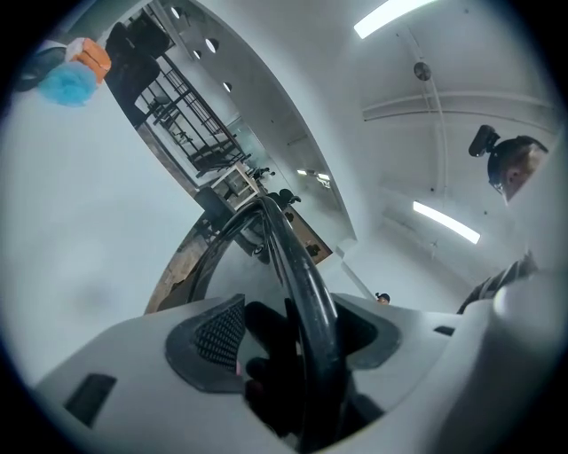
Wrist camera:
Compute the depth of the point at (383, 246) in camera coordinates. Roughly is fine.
3.4 metres.
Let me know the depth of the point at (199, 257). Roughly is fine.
1.2 metres.
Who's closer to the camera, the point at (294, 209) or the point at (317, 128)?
The point at (317, 128).
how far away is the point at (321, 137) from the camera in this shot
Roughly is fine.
2.3 metres.
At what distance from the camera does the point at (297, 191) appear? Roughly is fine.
6.7 metres.
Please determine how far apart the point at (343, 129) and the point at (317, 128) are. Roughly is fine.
0.6 metres.
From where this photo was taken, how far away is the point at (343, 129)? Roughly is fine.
2.2 metres.
